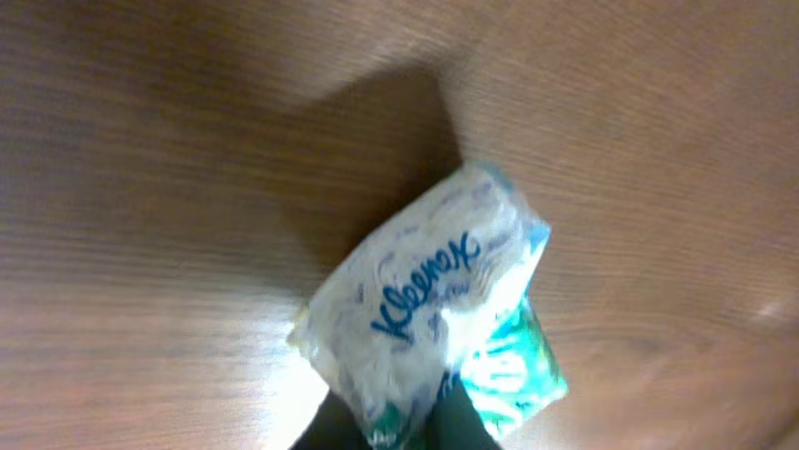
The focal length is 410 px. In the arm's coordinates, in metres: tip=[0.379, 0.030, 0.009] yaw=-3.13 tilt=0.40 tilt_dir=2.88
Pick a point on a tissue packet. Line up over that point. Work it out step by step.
Tissue packet: pixel (417, 320)
Going straight down, the gripper lands at: (369, 319)
Gap right in the picture ≈ 0.000 m
Gap up in the picture ≈ 0.026 m
Picture right, in the arm's axes = (cos(yaw), sin(yaw)) = (cos(-3.13), sin(-3.13)) = (-1.000, -0.012)
Picture up, in the arm's axes = (-sin(yaw), cos(yaw)) = (0.012, -1.000)
Move = gap right * picture right + gap up * picture up = 0.000 * (-1.000, -0.012) + 0.026 * (0.012, -1.000) = (0.000, -0.026) m
New position = tip + move = (0.379, 0.030) + (0.000, -0.026) = (0.379, 0.004) m
Length of the move = sqrt(0.000^2 + (-0.026)^2) = 0.026 m
Already lined up (within 0.02 m)? 0.026 >= 0.02, so no
